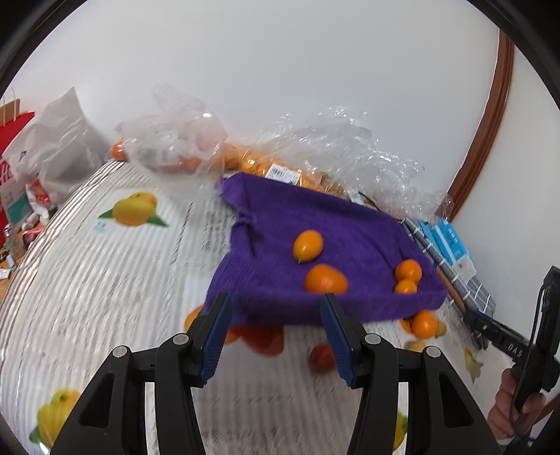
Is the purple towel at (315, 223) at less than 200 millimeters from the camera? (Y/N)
N.
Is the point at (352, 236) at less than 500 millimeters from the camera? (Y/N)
Y.
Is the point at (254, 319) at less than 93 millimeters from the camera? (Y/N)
N.
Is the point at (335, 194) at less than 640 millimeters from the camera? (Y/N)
Y.
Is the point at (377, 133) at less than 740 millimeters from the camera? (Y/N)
Y.
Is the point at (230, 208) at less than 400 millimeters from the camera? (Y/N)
Y.
